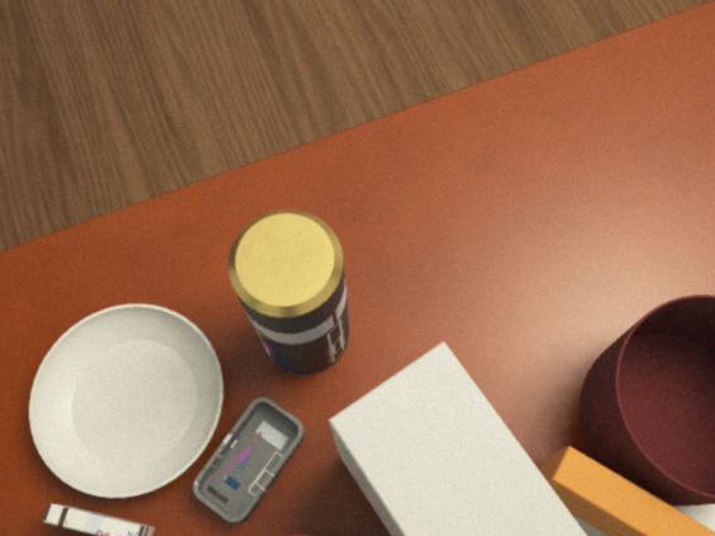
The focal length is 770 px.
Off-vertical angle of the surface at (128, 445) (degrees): 90
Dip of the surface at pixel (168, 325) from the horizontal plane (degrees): 42
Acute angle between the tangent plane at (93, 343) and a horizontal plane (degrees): 35
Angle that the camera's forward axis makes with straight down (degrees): 20
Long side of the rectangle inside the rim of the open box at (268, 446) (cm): 6.1
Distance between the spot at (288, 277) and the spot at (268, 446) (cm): 14.6
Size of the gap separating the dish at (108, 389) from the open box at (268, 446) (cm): 0.6
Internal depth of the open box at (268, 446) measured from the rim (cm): 1.4
